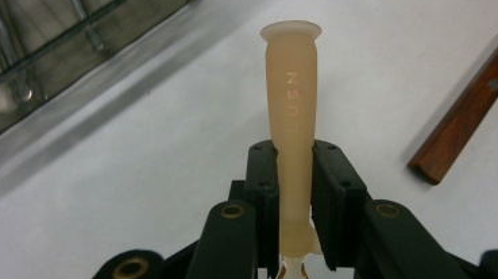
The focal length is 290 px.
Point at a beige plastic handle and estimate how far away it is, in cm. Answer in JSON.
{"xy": [289, 35], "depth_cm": 8.1}
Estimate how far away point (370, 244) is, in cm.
6.4
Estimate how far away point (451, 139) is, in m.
0.14
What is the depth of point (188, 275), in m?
0.05
